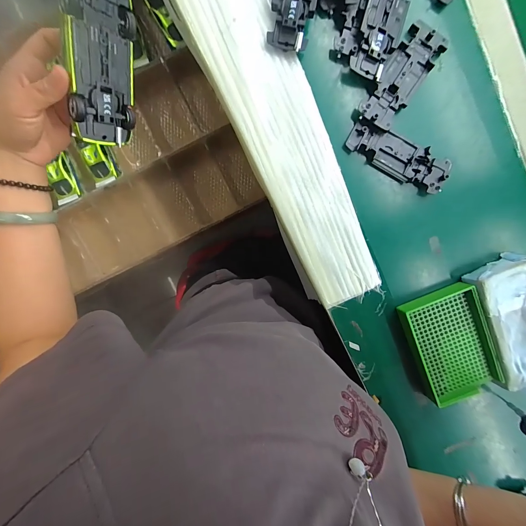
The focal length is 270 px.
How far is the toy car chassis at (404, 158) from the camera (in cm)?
32.3
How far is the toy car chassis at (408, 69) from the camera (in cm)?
31.4
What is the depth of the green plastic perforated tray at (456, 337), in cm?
34.9
